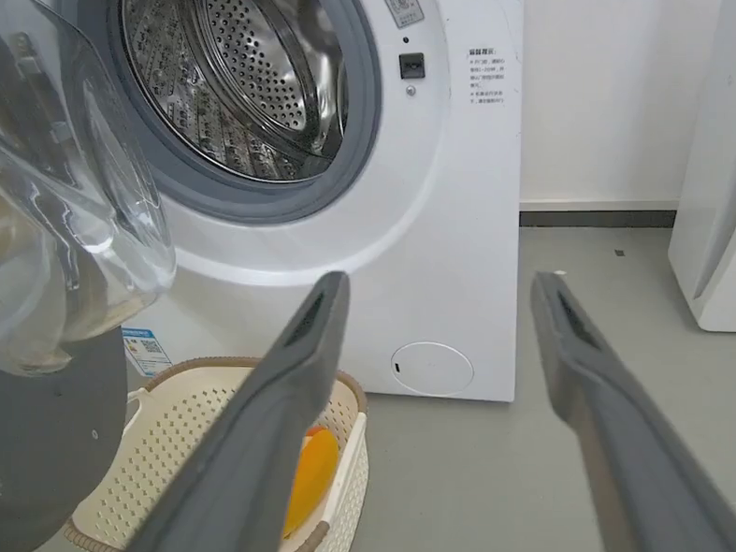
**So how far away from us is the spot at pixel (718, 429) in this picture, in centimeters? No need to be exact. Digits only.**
56

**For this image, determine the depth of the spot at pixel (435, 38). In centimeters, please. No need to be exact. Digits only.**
38

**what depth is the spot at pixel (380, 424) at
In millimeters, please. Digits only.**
680

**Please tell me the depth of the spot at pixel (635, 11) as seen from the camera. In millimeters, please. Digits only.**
703

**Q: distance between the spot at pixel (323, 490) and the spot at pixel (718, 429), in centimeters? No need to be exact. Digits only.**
52

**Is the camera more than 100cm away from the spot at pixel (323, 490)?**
no

